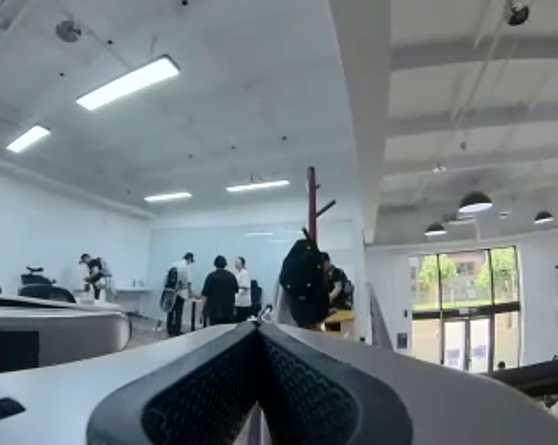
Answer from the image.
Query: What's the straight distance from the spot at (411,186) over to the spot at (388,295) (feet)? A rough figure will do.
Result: 9 feet
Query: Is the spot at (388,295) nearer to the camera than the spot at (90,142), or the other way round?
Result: The spot at (90,142)
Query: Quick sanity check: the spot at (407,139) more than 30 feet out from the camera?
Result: No
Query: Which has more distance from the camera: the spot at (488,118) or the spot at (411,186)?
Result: The spot at (411,186)
